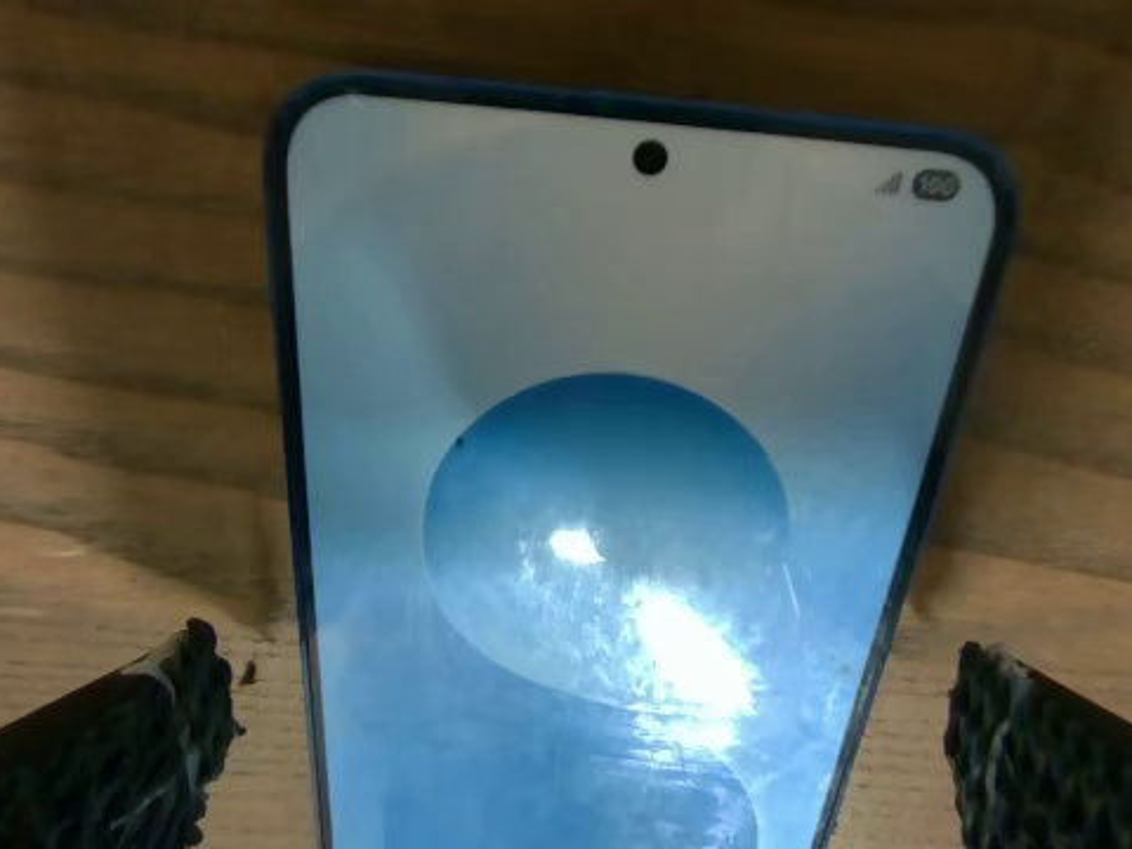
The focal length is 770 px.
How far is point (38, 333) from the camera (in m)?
0.088
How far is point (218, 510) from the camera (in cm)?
9.8
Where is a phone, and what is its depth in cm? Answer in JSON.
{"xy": [633, 303], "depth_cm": 8.2}
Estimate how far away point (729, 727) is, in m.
0.104
